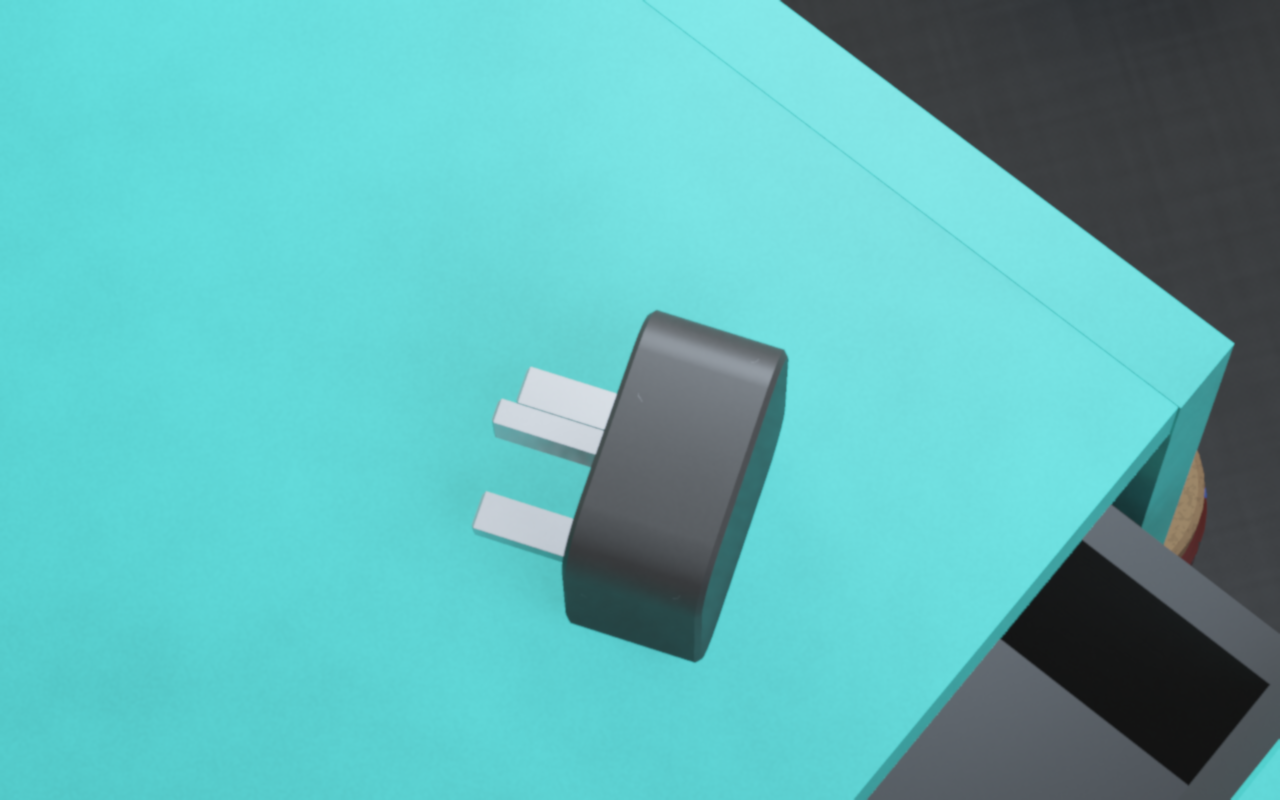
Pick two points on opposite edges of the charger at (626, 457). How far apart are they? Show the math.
Physical size ≈ 5.3 cm
Edge pixels: (573, 623), (672, 314)
Apparent size = √((672 − 573)² + (623 − 314)²) = 324 px
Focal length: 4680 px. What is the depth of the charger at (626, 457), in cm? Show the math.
Depth = focal length × physical size / apparent size = 4680 × 5.3 / 324 = 76.6 cm
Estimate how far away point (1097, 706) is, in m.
0.875
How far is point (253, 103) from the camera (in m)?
0.782
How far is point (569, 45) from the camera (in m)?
0.785
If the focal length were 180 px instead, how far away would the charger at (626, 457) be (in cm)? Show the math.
Depth = focal length × physical size / apparent size = 180 × 5.3 / 324 = 2.9 cm
